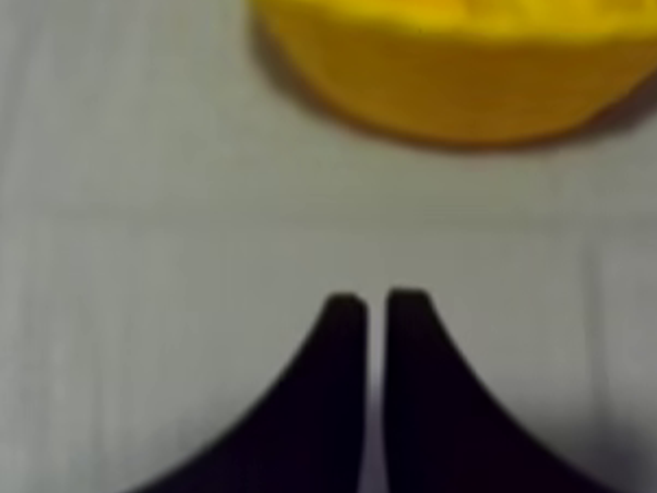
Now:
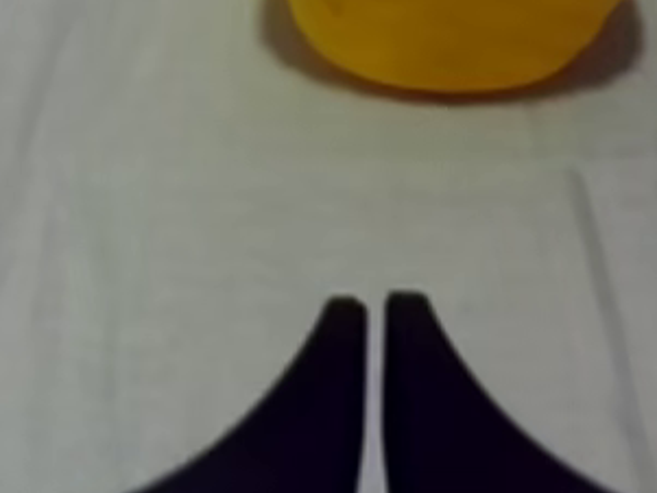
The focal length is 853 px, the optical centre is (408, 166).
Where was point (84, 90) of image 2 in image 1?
[58, 117]
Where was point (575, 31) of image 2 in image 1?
[605, 98]
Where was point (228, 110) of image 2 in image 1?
[214, 152]
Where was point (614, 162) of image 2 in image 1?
[629, 234]
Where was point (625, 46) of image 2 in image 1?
out of view
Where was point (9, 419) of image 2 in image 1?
out of view
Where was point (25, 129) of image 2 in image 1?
out of view
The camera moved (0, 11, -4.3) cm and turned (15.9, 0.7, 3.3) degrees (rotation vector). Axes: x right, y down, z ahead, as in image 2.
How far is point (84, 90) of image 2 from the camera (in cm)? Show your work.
Match in image 1: (58, 117)
Lens distortion: too large to triangulate
Estimated depth ≈ 35.3 cm
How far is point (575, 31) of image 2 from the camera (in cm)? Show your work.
Match in image 1: (605, 98)
Lens distortion: small
With the camera's turn undone = (605, 98) rotated by (-15.9, -0.7, -3.3) degrees = (599, 326)
Parallax in y = 326 - 31 = 295 px
Pixels from centre = 326 - 166 = 160 px
Depth = (focal length × move down - pixels from centre × move ahead) / parallax = (853 × 11 - 160 × (-4.3)) / 295 = (9383 - (-688)) / 295 = 10071 / 295 = 34.1 cm
